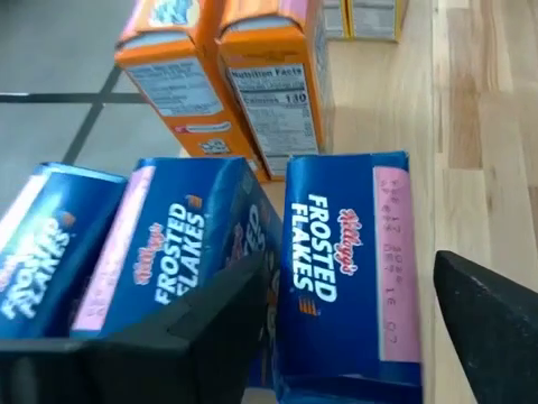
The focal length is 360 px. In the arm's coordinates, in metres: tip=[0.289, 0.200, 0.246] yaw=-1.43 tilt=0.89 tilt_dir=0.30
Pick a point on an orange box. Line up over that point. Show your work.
Orange box: pixel (167, 46)
Where the gripper would land: (356, 268)
Gap right in the picture ≈ -0.079 m
Gap up in the picture ≈ 0.103 m
Picture right, in the arm's axes = (cos(yaw), sin(yaw)) = (cos(-1.43), sin(-1.43)) = (0.140, -0.990)
Picture up, in the arm's axes = (-sin(yaw), cos(yaw)) = (0.990, 0.140)
Move = gap right × picture right + gap up × picture up = -0.079 × (0.140, -0.990) + 0.103 × (0.990, 0.140) = (0.091, 0.093) m
Target = tip + move = (0.289, 0.200) + (0.091, 0.093) = (0.380, 0.293) m
Length of the move = √(0.091² + 0.093²) = 0.130 m
Lined up to begin with (within 0.02 m)? 0.130 ≥ 0.02, so no
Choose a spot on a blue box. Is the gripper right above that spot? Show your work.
Blue box: pixel (25, 275)
Where the gripper would land: (356, 268)
Gap right in the picture ≈ -0.103 m
Gap up in the picture ≈ -0.002 m
Picture right, in the arm's axes = (cos(yaw), sin(yaw)) = (cos(-1.43), sin(-1.43)) = (0.140, -0.990)
Picture up, in the arm's axes = (-sin(yaw), cos(yaw)) = (0.990, 0.140)
Move = gap right × picture right + gap up × picture up = -0.103 × (0.140, -0.990) + (-0.002) × (0.990, 0.140) = (-0.016, 0.102) m
Target = tip + move = (0.289, 0.200) + (-0.016, 0.102) = (0.273, 0.302) m
Length of the move = √((-0.016)² + 0.102²) = 0.103 m
Lined up (within 0.02 m)? 0.103 ≥ 0.02, so no
